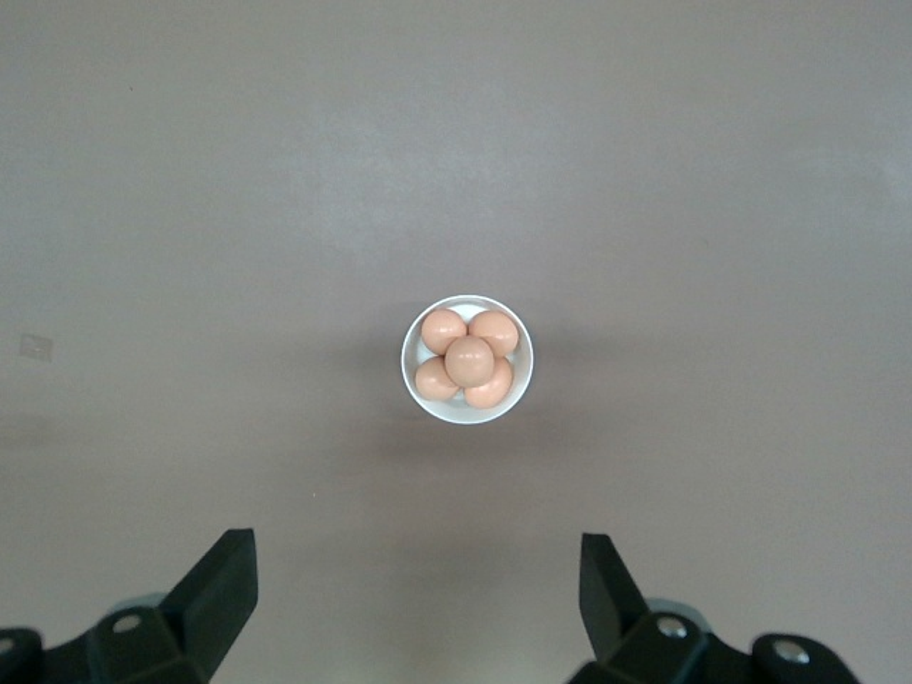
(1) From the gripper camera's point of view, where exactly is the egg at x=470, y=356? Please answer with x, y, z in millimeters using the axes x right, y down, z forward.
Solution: [10, 11, 483]
